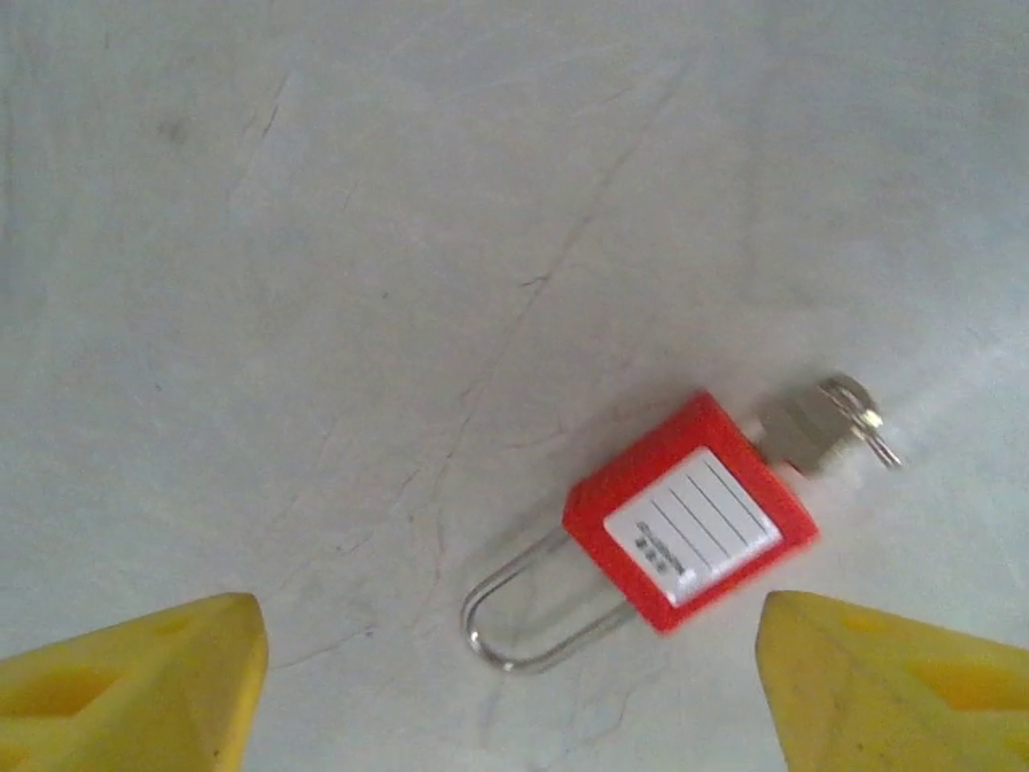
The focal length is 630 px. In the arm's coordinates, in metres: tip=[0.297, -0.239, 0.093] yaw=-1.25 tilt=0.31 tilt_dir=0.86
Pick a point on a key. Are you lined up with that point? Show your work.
Key: pixel (827, 427)
Spot straight below the gripper: (555, 466)
Offset right in the picture ≈ 0.062 m
Offset up in the picture ≈ 0.016 m
Picture right, in the arm's axes = (cos(yaw), sin(yaw)) = (cos(-1.25), sin(-1.25)) = (0.315, -0.949)
Picture up, in the arm's axes = (-sin(yaw), cos(yaw)) = (0.949, 0.315)
Move = offset right * picture right + offset up * picture up = 0.062 * (0.315, -0.949) + 0.016 * (0.949, 0.315) = (0.035, -0.054) m
New position = tip + move = (0.297, -0.239) + (0.035, -0.054) = (0.332, -0.293) m
Distance to move = sqrt(0.035^2 + (-0.054)^2) = 0.064 m
Lined up (within 0.02 m)? 0.064 >= 0.02, so no
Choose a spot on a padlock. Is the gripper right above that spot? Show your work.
Padlock: pixel (690, 512)
Spot straight below the gripper: (555, 466)
Offset right in the picture ≈ 0.033 m
Offset up in the picture ≈ -0.002 m
Picture right, in the arm's axes = (cos(yaw), sin(yaw)) = (cos(-1.25), sin(-1.25)) = (0.315, -0.949)
Picture up, in the arm's axes = (-sin(yaw), cos(yaw)) = (0.949, 0.315)
Move = offset right * picture right + offset up * picture up = 0.033 * (0.315, -0.949) + (-0.002) * (0.949, 0.315) = (0.008, -0.032) m
New position = tip + move = (0.297, -0.239) + (0.008, -0.032) = (0.305, -0.271) m
Distance to move = sqrt(0.008^2 + (-0.032)^2) = 0.033 m
Lined up (within 0.02 m)? 0.033 >= 0.02, so no
